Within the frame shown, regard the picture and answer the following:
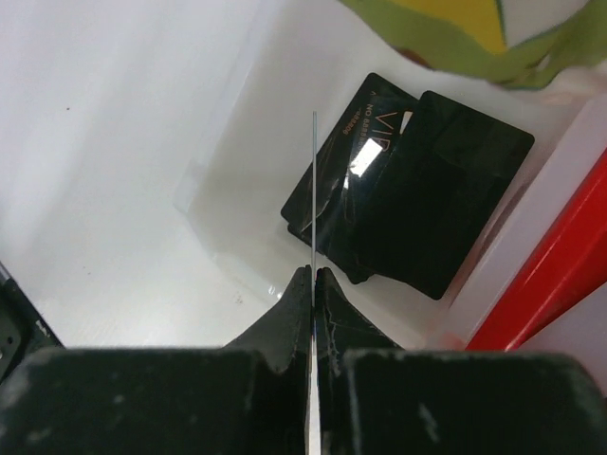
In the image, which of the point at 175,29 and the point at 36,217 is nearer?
the point at 175,29

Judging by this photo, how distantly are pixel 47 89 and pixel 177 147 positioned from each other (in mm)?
135

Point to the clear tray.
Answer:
(231, 204)

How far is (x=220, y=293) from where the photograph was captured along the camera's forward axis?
0.255 metres

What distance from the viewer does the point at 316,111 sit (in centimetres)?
22.1

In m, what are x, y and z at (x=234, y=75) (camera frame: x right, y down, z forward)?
(-0.040, -0.089, 0.242)

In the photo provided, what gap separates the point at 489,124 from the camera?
6.99 inches

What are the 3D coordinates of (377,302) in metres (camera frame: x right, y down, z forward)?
(0.037, 0.038, 0.206)

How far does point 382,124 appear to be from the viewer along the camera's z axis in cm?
19.8

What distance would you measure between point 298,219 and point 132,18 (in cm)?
18.2

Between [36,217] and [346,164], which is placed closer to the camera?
[346,164]

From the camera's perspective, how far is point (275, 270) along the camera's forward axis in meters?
0.236

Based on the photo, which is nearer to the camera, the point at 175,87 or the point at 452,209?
the point at 452,209

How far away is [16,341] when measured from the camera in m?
0.330

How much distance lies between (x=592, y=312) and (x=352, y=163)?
0.405ft

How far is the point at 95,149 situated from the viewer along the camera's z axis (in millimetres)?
296

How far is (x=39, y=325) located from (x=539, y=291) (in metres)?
0.357

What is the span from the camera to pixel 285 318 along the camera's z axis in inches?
3.75
